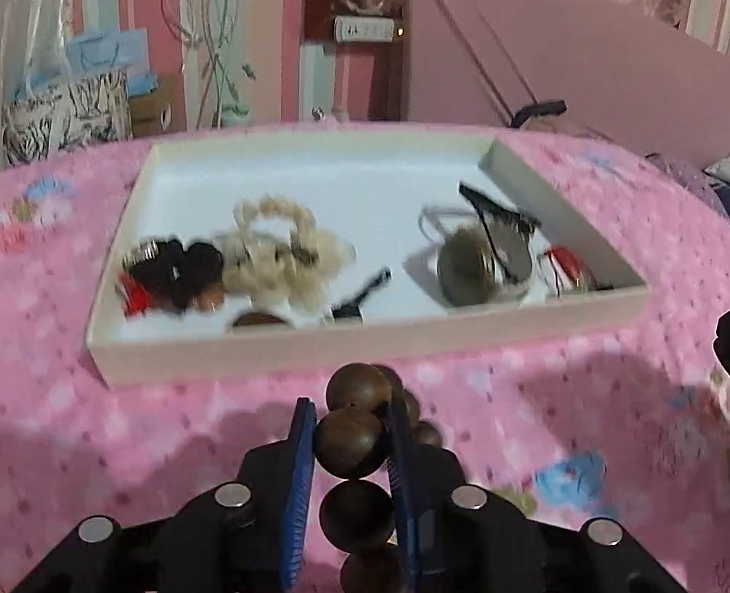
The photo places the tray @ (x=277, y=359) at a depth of 207 mm.
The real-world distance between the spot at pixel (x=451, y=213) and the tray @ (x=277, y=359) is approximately 207 mm.
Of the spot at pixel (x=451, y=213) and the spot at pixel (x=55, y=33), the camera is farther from the spot at pixel (x=55, y=33).
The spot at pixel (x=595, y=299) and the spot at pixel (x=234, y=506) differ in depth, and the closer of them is the spot at pixel (x=234, y=506).
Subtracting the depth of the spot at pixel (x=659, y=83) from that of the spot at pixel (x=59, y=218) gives -853 mm.
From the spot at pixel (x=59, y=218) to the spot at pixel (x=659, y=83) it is 1654 mm.
